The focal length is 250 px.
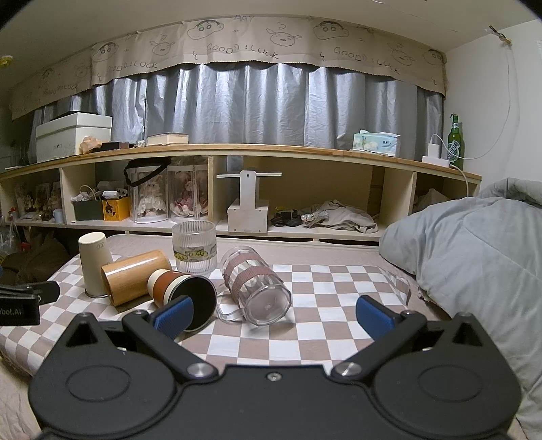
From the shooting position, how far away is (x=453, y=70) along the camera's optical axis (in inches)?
31.44

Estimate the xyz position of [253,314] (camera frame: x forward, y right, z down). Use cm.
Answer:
(33.6, -3.2, 11.1)

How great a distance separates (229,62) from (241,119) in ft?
0.901

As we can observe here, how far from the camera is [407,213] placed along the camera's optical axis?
817 mm

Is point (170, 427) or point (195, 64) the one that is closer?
point (170, 427)

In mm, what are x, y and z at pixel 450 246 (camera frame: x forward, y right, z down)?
(491, 408, 29)

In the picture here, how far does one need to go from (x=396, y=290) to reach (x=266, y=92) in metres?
0.926

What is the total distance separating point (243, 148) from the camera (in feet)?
2.414

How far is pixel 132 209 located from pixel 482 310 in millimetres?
1124

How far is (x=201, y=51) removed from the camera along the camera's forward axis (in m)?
0.858

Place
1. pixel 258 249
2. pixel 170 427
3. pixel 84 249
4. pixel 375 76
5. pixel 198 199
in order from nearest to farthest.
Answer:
1. pixel 170 427
2. pixel 84 249
3. pixel 258 249
4. pixel 198 199
5. pixel 375 76

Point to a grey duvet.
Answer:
(474, 257)

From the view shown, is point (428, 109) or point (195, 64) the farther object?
point (428, 109)

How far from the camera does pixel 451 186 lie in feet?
2.935

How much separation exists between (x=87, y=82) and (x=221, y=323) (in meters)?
1.398

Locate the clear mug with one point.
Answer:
(256, 288)

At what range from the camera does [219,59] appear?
0.876 meters

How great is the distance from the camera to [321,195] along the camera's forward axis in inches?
40.96

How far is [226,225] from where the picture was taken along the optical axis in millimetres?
850
